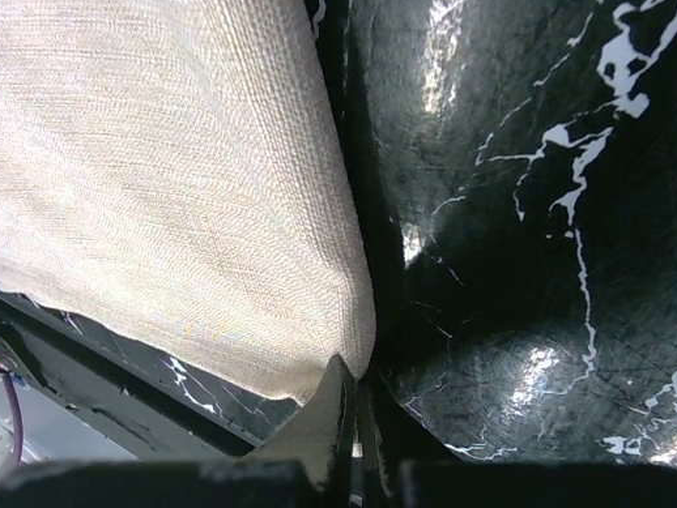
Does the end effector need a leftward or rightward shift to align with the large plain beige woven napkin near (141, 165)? left
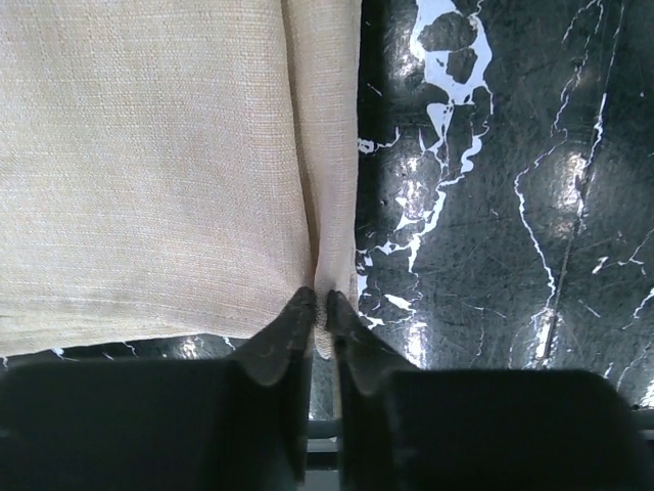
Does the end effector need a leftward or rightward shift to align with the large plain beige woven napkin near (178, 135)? left
